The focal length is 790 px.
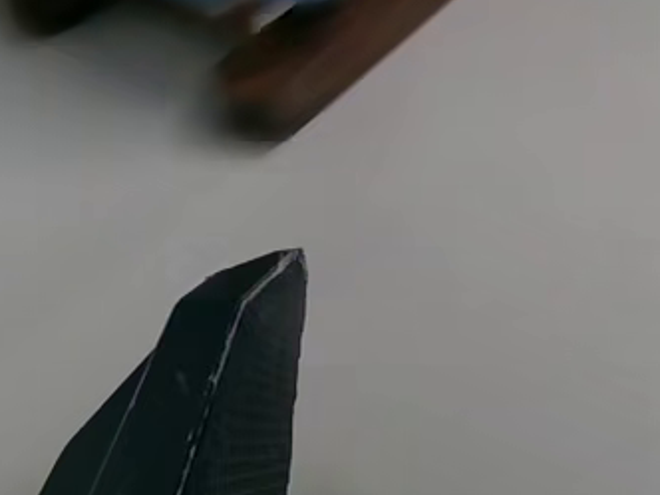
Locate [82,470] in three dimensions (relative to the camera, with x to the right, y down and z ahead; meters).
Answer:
(-0.020, 0.018, 0.067)

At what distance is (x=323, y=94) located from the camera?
0.241 meters

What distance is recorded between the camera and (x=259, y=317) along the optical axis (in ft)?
0.279

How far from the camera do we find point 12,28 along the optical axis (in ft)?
0.924

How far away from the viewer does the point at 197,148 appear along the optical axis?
241mm

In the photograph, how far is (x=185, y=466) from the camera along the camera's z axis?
0.064m

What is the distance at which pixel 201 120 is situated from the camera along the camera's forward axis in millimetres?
249

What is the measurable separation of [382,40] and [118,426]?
0.694ft

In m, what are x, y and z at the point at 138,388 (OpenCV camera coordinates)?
(-0.017, 0.012, 0.072)

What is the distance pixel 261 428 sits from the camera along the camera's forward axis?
82 millimetres

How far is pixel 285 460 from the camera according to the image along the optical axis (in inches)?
3.62

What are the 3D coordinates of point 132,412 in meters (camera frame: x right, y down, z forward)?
(-0.017, 0.014, 0.070)

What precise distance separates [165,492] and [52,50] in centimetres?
24.2

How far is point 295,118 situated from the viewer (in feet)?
0.762
